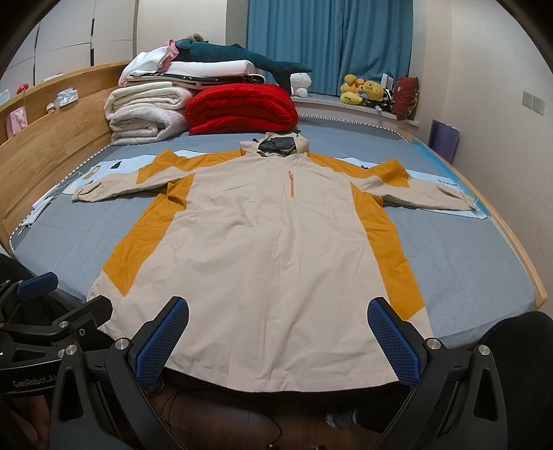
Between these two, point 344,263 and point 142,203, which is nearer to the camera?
point 344,263

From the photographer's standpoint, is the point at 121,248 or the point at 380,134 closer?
the point at 121,248

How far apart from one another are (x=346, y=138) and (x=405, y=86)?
81.4 centimetres

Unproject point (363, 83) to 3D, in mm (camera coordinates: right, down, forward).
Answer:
(658, -1158, 1227)

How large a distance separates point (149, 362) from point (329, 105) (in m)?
1.608

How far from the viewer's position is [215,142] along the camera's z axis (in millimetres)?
862

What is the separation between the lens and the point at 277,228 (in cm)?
42.3

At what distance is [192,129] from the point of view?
94.4cm

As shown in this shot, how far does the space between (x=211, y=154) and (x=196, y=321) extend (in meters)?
0.627

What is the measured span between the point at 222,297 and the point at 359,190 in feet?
1.537

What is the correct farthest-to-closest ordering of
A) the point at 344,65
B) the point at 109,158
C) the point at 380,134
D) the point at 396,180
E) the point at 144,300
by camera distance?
the point at 344,65 → the point at 380,134 → the point at 109,158 → the point at 396,180 → the point at 144,300

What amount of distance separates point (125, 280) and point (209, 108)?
2.954 ft

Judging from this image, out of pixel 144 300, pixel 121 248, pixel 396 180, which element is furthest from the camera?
pixel 396 180

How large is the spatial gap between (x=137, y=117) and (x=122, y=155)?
0.242 metres

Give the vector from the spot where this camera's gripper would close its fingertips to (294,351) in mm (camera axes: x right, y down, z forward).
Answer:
(22, 120, 126)

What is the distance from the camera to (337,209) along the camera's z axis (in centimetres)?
49.5

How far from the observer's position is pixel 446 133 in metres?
0.982

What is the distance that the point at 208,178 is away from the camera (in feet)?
1.878

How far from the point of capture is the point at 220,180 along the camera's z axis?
57.6 centimetres

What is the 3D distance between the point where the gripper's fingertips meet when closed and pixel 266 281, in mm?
202

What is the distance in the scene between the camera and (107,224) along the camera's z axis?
441 mm

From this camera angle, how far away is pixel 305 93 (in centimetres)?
127.3

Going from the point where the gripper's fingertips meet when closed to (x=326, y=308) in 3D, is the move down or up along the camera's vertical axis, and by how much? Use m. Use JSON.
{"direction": "down", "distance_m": 0.073}

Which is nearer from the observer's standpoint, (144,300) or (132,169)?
(144,300)

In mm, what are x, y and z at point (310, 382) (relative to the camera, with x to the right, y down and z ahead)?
(44, 193, 229)

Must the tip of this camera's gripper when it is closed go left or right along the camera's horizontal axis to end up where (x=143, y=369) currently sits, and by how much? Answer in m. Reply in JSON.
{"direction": "left", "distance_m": 0.053}

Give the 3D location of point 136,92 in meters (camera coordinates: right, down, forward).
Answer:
(-0.802, -0.809, 0.807)
